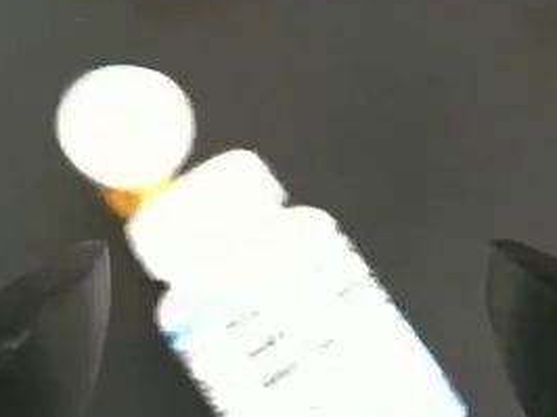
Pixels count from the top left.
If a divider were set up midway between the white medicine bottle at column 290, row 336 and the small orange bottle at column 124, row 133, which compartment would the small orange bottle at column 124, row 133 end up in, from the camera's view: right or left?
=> left
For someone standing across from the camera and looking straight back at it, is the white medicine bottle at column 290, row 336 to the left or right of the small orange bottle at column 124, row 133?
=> left
